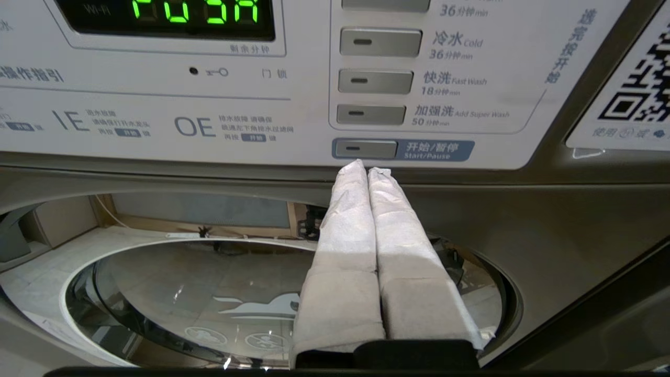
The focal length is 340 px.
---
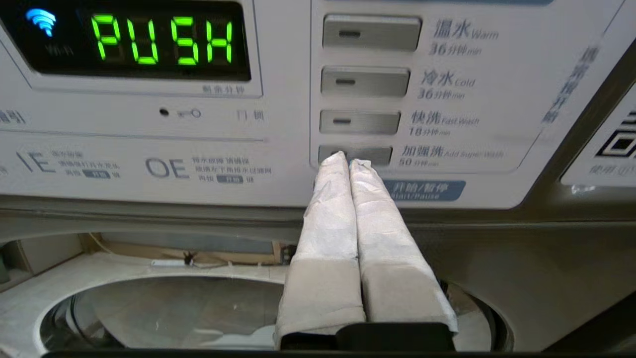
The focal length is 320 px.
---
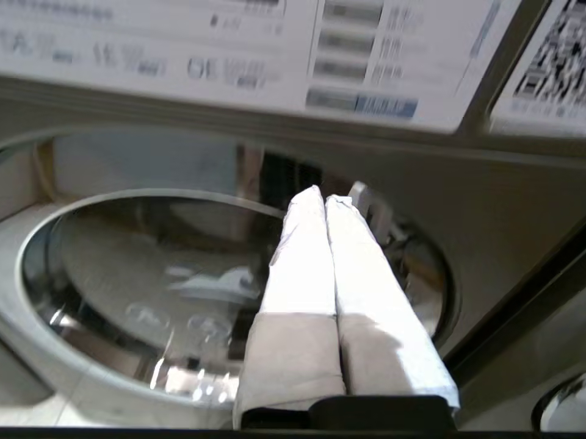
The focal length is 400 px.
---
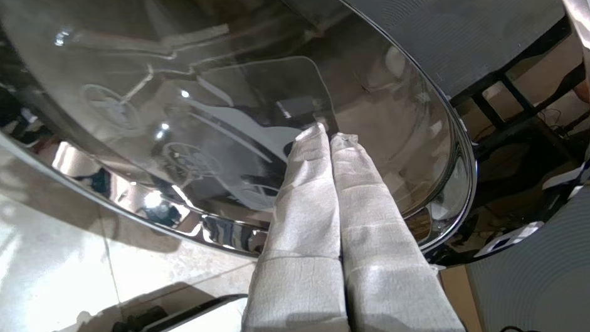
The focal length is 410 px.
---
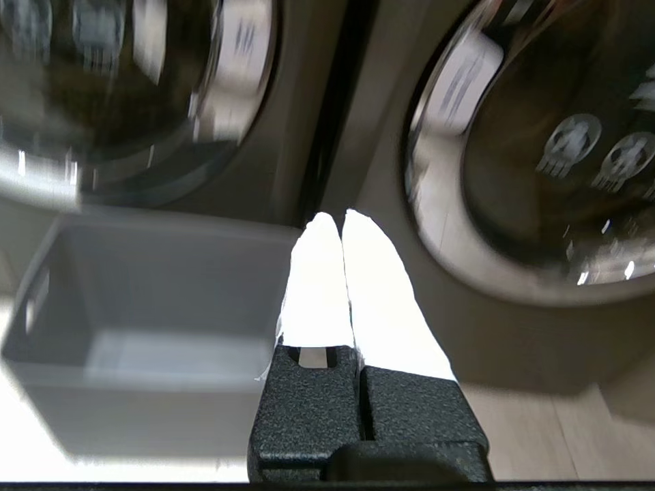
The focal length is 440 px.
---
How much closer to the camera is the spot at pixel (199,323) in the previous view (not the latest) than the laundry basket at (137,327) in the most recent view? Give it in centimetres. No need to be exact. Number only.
14

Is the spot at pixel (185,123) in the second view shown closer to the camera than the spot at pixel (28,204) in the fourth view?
Yep.

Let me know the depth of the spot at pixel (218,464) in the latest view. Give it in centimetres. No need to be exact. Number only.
70

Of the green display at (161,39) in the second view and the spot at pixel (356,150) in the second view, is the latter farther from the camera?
Yep.

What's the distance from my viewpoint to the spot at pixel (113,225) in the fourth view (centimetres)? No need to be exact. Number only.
85

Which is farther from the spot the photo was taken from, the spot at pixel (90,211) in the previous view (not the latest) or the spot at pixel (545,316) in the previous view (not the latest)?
spot at pixel (545,316) in the previous view (not the latest)

